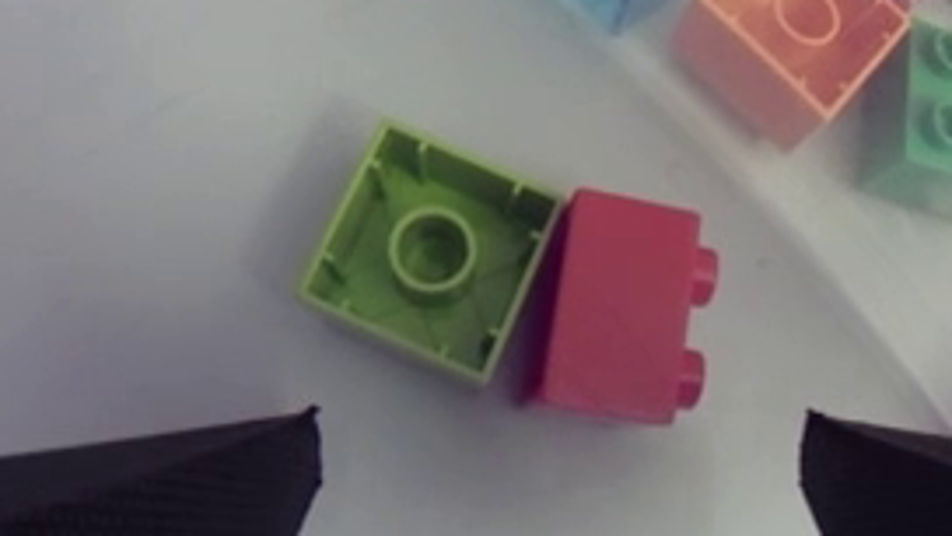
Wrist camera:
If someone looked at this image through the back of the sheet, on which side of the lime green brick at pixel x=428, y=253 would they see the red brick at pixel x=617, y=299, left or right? left
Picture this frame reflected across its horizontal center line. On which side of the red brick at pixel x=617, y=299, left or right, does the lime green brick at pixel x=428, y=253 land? left
